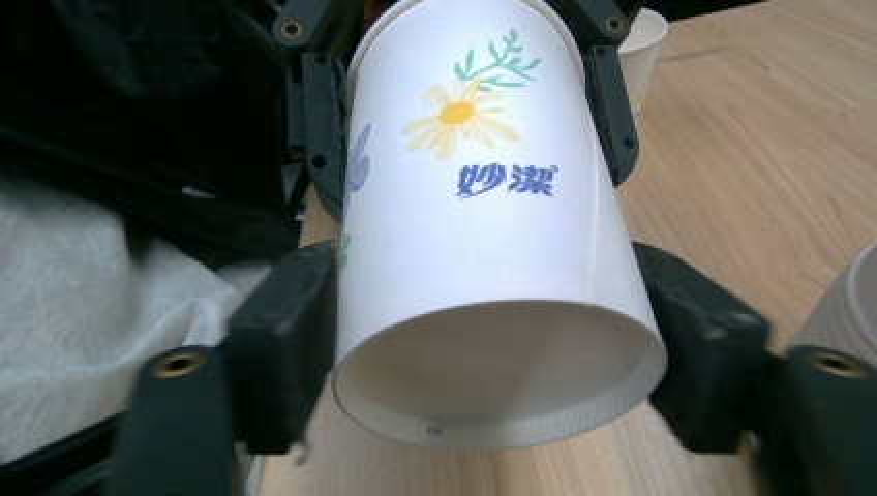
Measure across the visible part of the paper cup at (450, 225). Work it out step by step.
True size ≈ 4.7 cm
Endpoints: (342, 225), (623, 225)
Size in the image = 623 - 342 = 281 px
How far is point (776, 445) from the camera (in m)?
0.06
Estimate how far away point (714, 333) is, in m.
0.06
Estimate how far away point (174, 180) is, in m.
0.29
